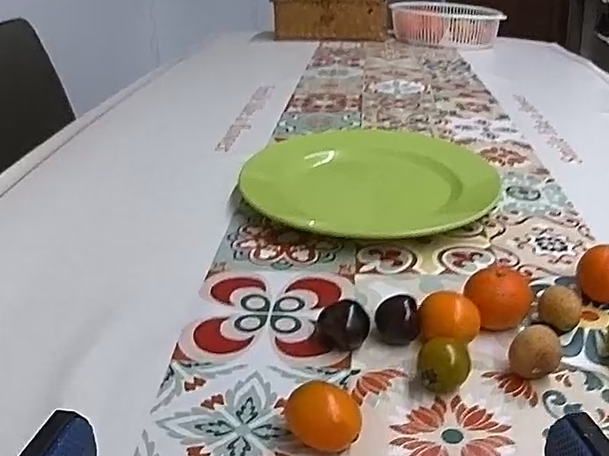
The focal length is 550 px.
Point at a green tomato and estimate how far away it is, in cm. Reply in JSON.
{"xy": [443, 364], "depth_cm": 25.9}
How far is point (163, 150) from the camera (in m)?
0.576
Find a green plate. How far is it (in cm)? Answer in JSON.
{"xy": [353, 182], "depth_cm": 47.2}
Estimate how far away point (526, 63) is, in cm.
98.8
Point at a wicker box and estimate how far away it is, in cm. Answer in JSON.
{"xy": [304, 17], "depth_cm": 113.5}
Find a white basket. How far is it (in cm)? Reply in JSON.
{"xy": [433, 25], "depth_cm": 106.6}
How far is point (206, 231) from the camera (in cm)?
41.9
